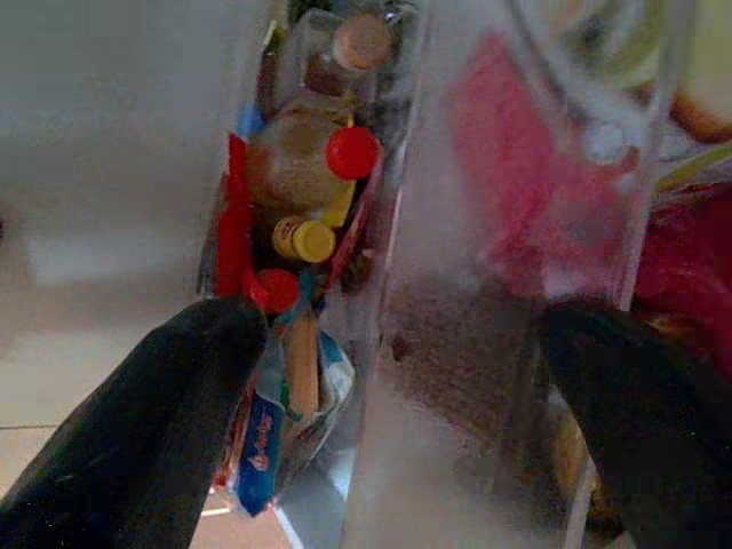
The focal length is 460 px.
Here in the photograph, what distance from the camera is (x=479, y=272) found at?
10.8 cm

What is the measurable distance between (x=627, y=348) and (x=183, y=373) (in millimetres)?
68

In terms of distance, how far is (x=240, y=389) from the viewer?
90 mm

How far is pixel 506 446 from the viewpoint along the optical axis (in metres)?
0.107

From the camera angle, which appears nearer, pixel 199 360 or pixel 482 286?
pixel 199 360

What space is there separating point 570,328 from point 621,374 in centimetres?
1.5

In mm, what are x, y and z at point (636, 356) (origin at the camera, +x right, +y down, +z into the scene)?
(41, 13, 70)

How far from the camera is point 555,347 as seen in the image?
9.1 cm

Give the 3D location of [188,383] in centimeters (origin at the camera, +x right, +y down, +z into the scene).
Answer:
(-2.6, 1.7, 6.7)

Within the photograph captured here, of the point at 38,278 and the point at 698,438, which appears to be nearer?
the point at 698,438

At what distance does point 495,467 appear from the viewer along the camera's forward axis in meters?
0.107

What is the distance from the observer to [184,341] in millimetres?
72

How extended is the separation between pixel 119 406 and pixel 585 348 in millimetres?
75

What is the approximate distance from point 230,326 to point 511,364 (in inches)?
2.48

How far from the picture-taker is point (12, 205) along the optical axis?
48.8 centimetres

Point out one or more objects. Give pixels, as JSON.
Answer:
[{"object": "clear door bin", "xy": [503, 287]}]

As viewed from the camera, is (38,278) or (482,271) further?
(38,278)

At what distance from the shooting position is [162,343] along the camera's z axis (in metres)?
0.071
